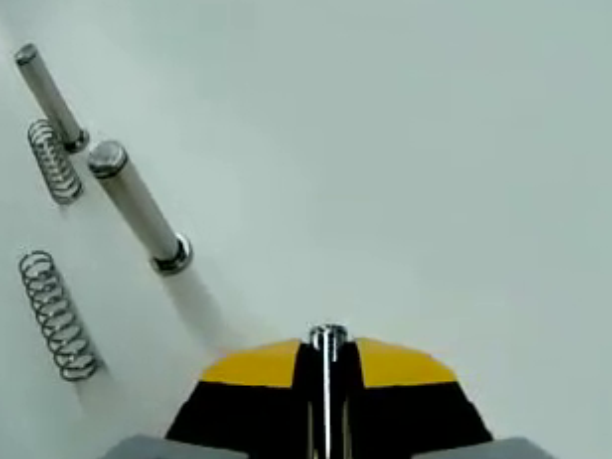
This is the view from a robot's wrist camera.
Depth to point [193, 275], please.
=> Point [193, 275] sits about 14.6 centimeters away.
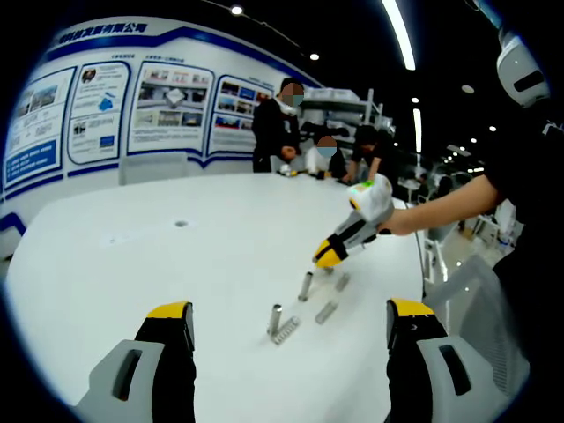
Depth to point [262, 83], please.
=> Point [262, 83] sits about 220.2 centimeters away.
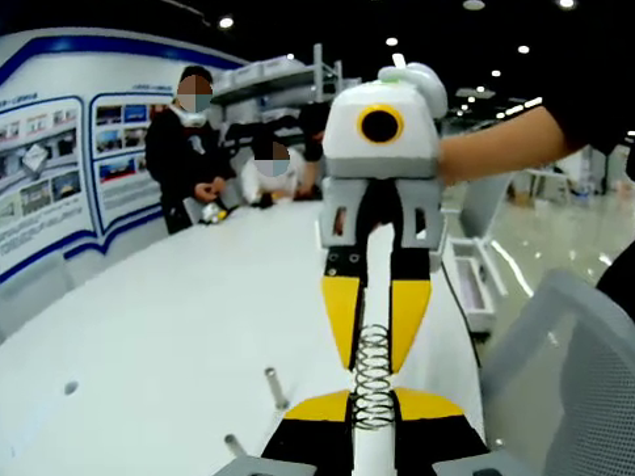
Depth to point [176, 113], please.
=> Point [176, 113] sits about 138.1 centimeters away.
